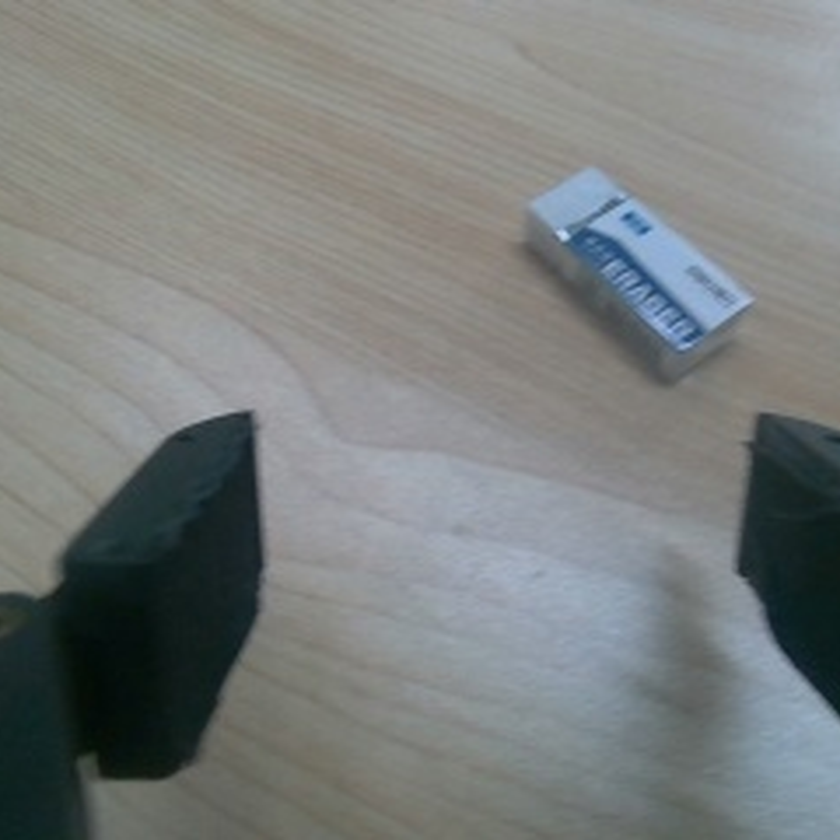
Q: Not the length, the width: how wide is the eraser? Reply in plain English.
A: Around 0.019 m, I'd say.
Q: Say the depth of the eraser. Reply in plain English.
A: Roughly 0.137 m.
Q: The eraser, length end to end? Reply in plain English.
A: 0.044 m, roughly.
